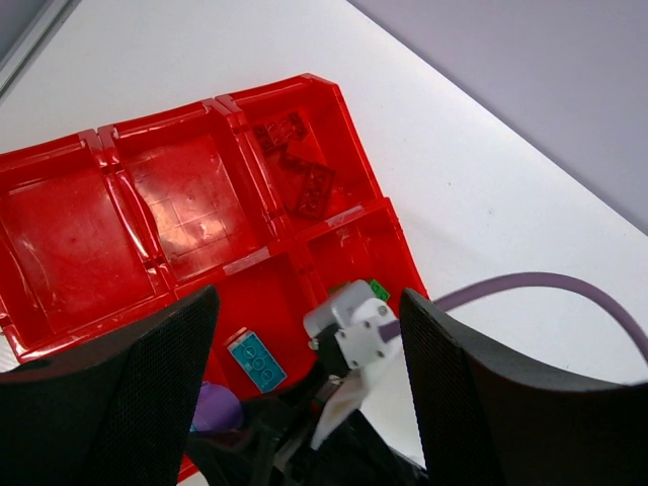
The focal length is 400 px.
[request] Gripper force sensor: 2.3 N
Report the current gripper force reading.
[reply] 2.3 N
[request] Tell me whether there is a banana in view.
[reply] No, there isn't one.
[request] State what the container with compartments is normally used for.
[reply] Sorting and storing small items
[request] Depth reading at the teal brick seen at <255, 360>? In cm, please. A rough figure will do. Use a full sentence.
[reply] The teal brick seen at <255, 360> lies at roughly 42 cm from the camera.
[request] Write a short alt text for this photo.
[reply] A robot gripper reaches over a divided red plastic tray holding a few toy bricks.
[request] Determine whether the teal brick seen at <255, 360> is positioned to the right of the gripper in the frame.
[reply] nope
